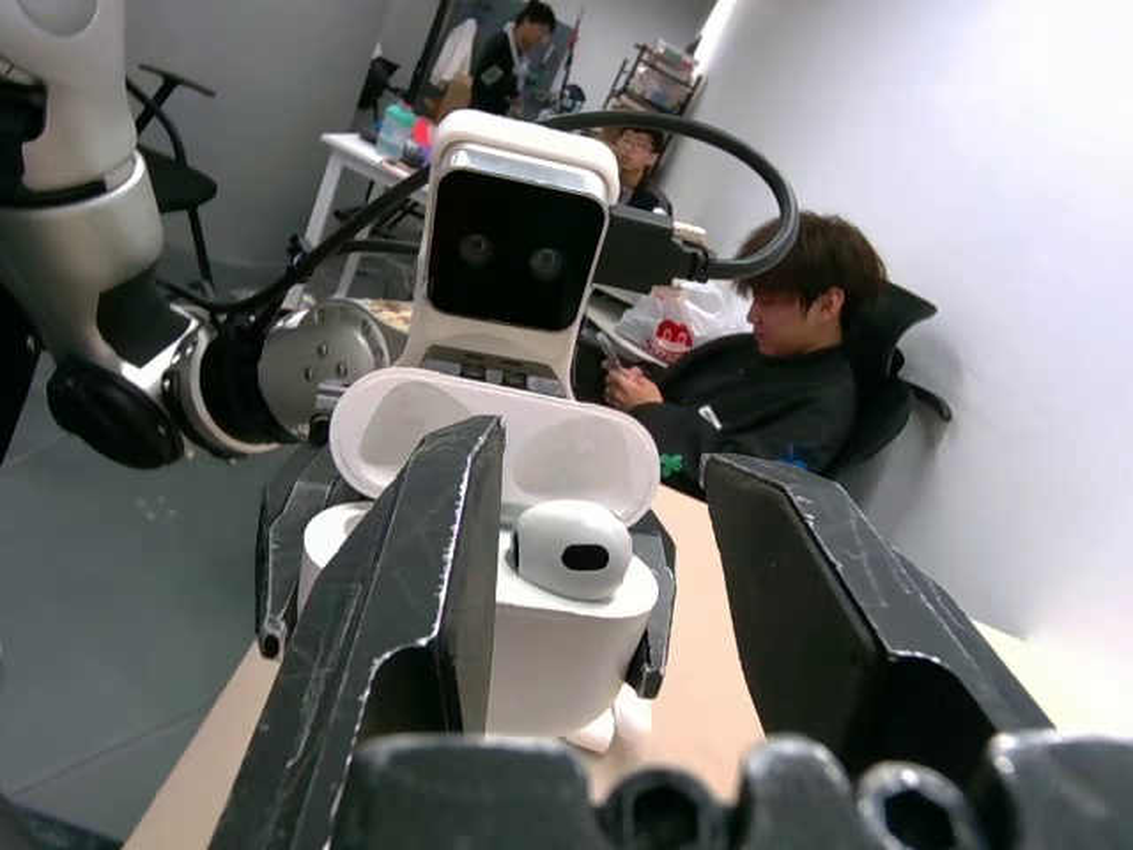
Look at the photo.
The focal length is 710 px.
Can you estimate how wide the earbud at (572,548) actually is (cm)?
2.0 centimeters.

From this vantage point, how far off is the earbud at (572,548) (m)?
0.113 meters.

